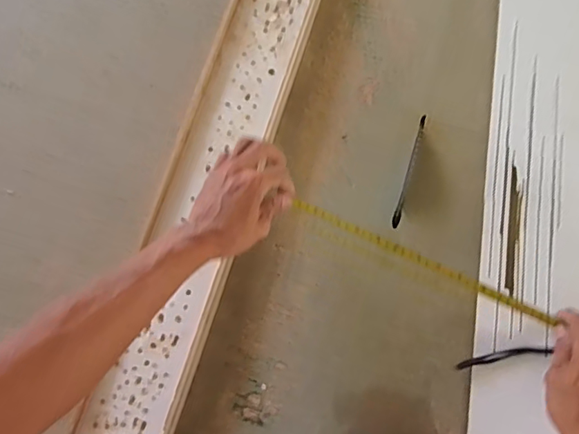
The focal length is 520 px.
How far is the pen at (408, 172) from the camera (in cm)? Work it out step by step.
Edge pixels: (426, 115), (393, 229)
Physical size across the view ≈ 15.4 cm
Size in the image = √((426 - 393)² + (229 - 115)²) = 119 px
Depth = focal length × physical size / size in the image = 520 × 15.4 / 119 = 67.3 cm
